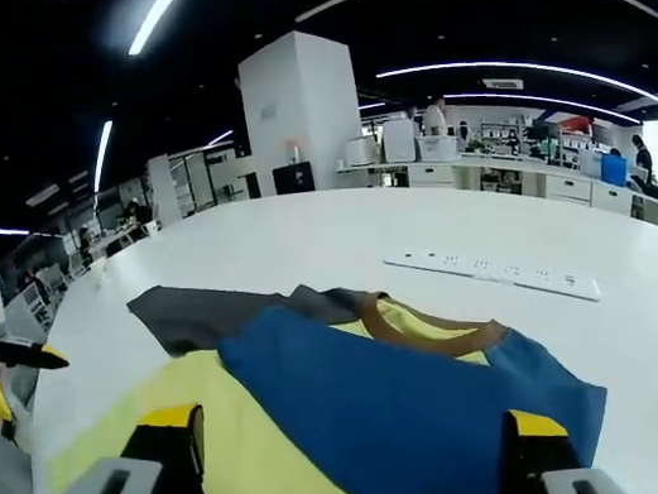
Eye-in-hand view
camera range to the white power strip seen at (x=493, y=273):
283 mm.
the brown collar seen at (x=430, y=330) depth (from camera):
204 mm.
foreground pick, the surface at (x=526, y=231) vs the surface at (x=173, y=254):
The surface at (x=526, y=231).
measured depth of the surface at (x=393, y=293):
286 mm.
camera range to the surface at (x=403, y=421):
130 mm.
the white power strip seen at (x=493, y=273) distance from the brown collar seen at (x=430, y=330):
147 mm.
